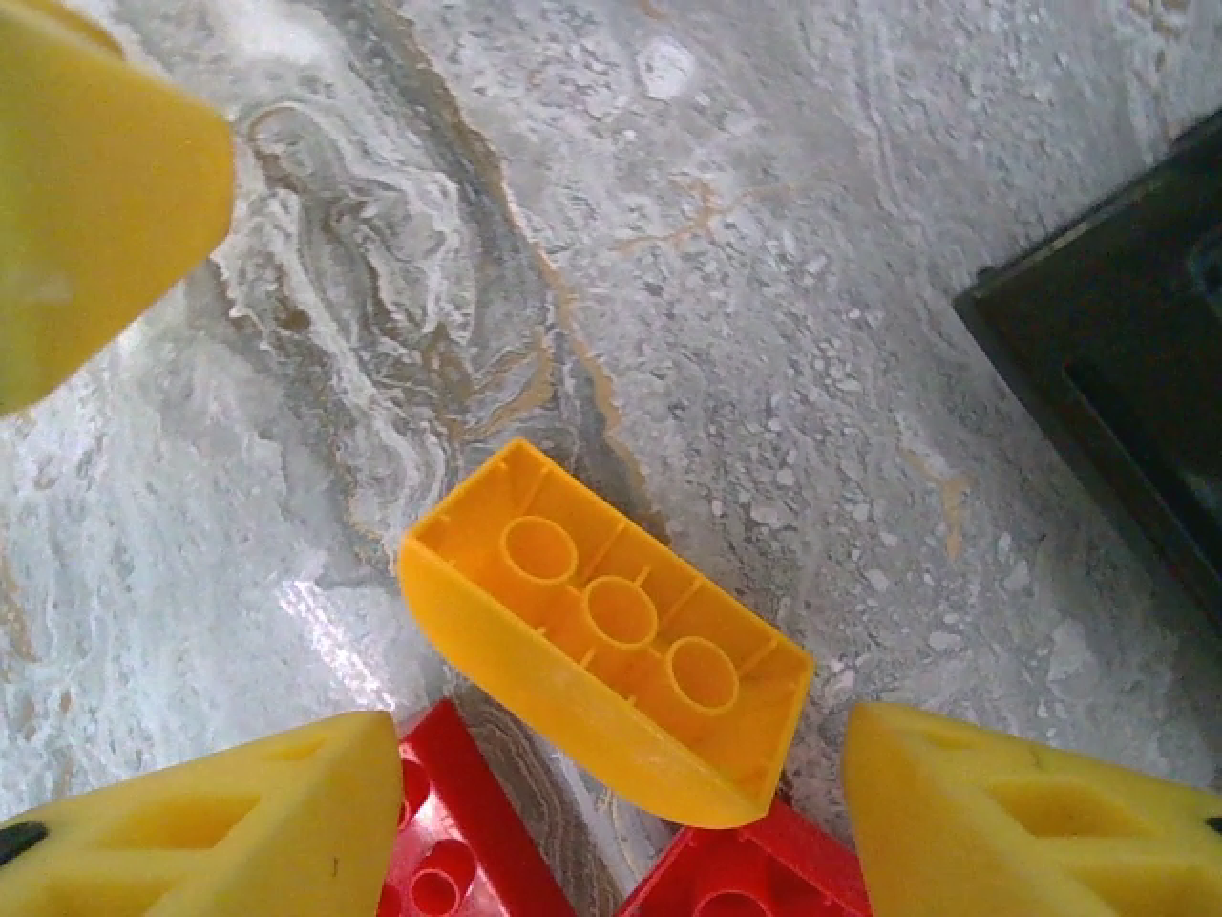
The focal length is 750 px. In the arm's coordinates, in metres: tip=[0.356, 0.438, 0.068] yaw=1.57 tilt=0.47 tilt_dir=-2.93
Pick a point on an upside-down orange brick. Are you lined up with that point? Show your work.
Upside-down orange brick: pixel (602, 631)
Spot straight below the gripper: (629, 713)
Gap right in the image ≈ -0.005 m
Gap up in the image ≈ 0.009 m
Image right, in the arm's axes = (cos(yaw), sin(yaw)) = (cos(1.57), sin(1.57)) = (0.001, 1.000)
Image up, in the arm's axes = (-sin(yaw), cos(yaw)) = (-1.000, 0.001)
Move = gap right × image right + gap up × image up = -0.005 × (0.001, 1.000) + 0.009 × (-1.000, 0.001) = (-0.009, -0.005) m
Goal = tip + move = (0.356, 0.438) + (-0.009, -0.005) = (0.347, 0.433) m
Length of the move = √((-0.009)² + (-0.005)²) = 0.010 m
Lined up (within 0.02 m)? 0.010 < 0.02, so yes
